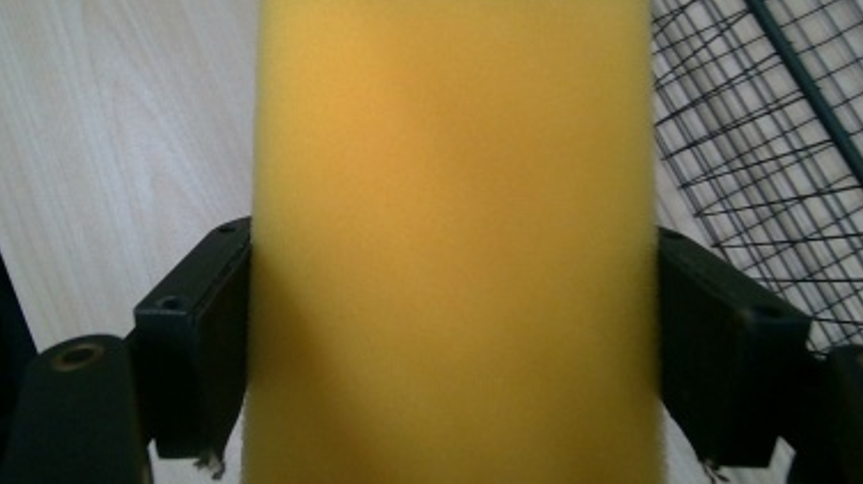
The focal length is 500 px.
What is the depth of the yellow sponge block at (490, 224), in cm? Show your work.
Actual size ≈ 6.4 cm
Edge pixels: (253, 224), (652, 224)
Size in the image = 652 − 253 = 399 px
Distance = focal length × actual size / size in the image = 500 × 6.4 / 399 = 8.0 cm
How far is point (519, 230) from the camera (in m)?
0.078
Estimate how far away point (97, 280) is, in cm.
19.9
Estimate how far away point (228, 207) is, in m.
0.203
